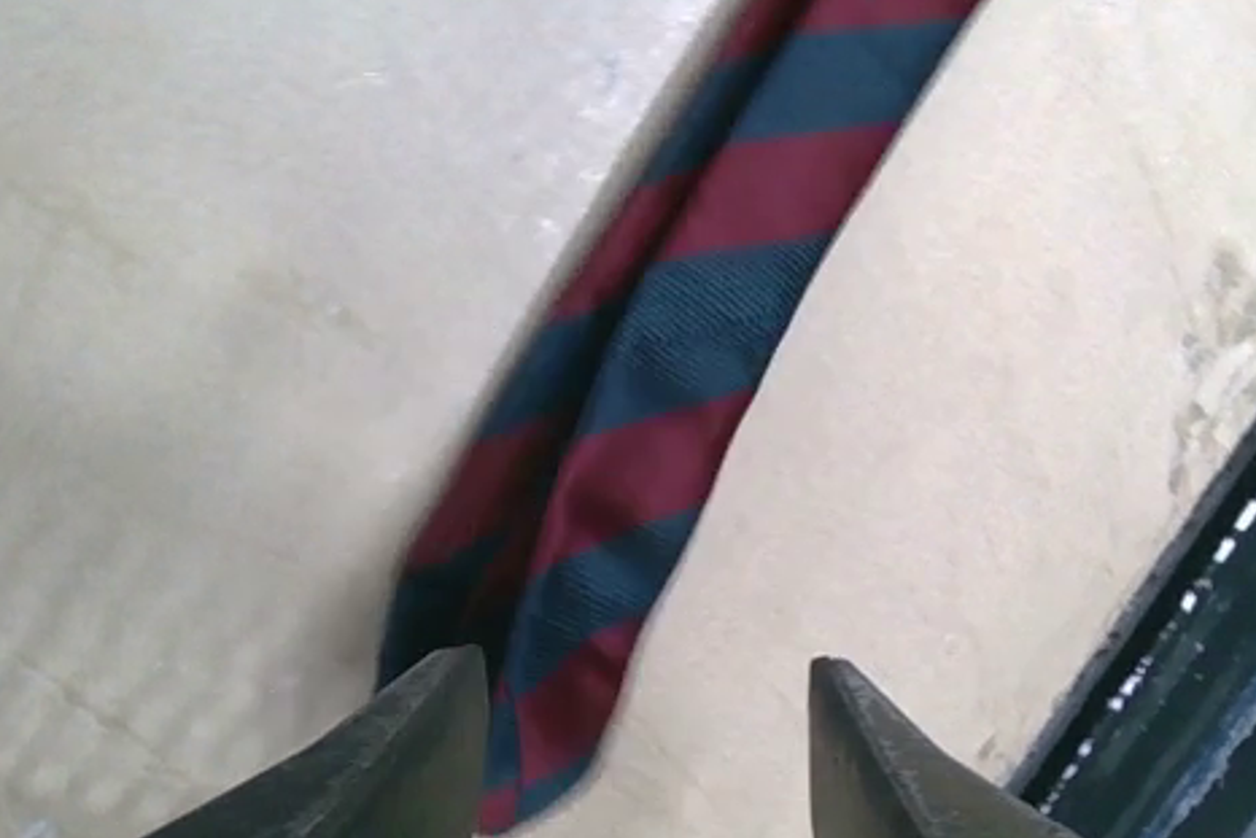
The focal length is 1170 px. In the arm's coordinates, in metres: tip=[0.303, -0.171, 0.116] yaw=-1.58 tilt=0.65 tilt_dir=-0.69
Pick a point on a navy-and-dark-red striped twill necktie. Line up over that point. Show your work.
Navy-and-dark-red striped twill necktie: pixel (548, 545)
Going straight down, the gripper lands at: (438, 438)
Offset right in the picture ≈ 0.015 m
Offset up in the picture ≈ -0.017 m
Picture right, in the arm's axes = (cos(yaw), sin(yaw)) = (cos(-1.58), sin(-1.58)) = (-0.009, -1.000)
Picture up, in the arm's axes = (-sin(yaw), cos(yaw)) = (1.000, -0.009)
Move = offset right × picture right + offset up × picture up = 0.015 × (-0.009, -1.000) + (-0.017) × (1.000, -0.009) = (-0.017, -0.015) m
Goal = tip + move = (0.303, -0.171) + (-0.017, -0.015) = (0.286, -0.186) m
Length of the move = √((-0.017)² + (-0.015)²) = 0.023 m
Lined up already (within 0.02 m)? 0.023 ≥ 0.02, so no
